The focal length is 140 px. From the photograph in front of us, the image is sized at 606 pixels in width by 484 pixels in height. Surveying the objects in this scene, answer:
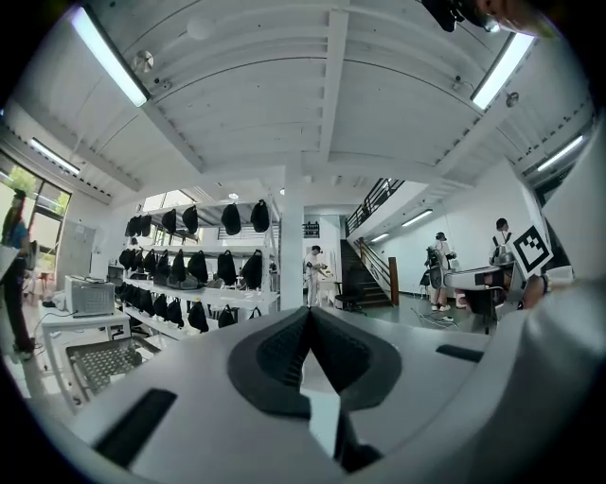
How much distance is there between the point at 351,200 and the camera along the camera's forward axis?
24.783 ft

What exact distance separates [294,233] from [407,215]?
13.357 feet

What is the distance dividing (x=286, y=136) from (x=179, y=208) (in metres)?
1.49

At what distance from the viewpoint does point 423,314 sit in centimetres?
219.9

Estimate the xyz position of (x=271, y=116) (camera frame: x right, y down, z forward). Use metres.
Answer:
(-0.378, -1.375, 1.285)

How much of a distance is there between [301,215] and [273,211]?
13.73 inches

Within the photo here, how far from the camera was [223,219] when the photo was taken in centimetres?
104.8

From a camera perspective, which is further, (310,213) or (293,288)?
(310,213)

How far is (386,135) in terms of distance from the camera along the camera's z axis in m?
1.45

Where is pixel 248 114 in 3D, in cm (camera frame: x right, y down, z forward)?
(-62.8, -138.9, 122.8)

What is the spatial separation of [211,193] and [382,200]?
23.339 ft

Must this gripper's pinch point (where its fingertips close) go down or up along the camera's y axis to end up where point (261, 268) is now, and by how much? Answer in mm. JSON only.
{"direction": "down", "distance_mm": 161}

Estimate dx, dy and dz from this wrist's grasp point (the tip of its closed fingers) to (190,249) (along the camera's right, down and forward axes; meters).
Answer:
(-0.997, 0.029, 0.937)

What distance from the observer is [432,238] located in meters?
3.28

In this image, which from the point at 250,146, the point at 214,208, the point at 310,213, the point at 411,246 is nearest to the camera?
the point at 214,208

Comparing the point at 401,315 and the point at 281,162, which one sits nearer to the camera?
the point at 281,162

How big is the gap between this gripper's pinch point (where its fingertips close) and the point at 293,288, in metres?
1.42

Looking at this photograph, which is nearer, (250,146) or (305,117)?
(305,117)

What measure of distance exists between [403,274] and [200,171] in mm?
6228

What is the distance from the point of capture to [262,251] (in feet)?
3.43

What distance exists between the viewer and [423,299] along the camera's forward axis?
3243 millimetres

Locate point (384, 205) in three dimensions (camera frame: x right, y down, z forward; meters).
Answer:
(2.295, -0.985, 3.767)

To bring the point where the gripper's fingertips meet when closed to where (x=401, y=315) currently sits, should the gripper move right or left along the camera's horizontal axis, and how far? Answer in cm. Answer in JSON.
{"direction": "right", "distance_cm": 197.2}

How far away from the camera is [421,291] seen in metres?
3.30

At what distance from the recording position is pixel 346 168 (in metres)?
1.83

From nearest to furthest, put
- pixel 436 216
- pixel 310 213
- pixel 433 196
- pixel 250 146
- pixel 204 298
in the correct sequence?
pixel 204 298 → pixel 250 146 → pixel 433 196 → pixel 436 216 → pixel 310 213

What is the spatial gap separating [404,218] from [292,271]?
4390 mm
